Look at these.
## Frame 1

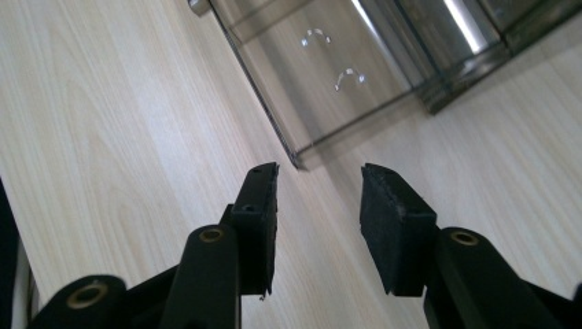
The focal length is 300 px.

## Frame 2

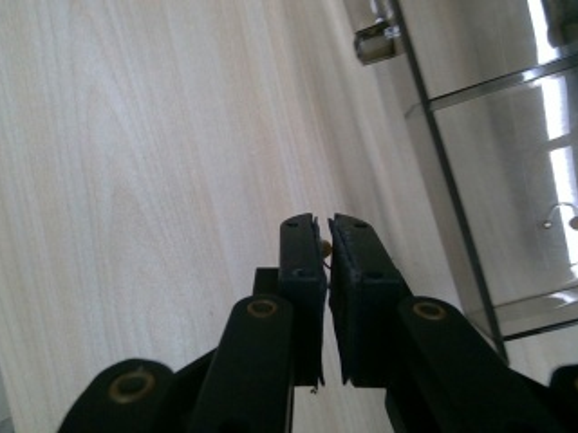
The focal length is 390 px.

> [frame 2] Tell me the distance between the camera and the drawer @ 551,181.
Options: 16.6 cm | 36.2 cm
16.6 cm
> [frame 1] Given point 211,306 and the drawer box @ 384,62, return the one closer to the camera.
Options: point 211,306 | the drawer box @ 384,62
point 211,306
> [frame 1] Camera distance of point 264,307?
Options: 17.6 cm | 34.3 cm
17.6 cm
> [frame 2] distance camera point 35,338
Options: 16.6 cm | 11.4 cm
16.6 cm
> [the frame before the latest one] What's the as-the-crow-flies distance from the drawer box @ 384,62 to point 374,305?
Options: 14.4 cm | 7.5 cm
14.4 cm
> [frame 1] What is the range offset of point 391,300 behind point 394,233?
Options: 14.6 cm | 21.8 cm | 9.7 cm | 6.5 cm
9.7 cm
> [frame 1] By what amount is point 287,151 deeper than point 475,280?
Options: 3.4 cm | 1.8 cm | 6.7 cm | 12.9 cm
12.9 cm
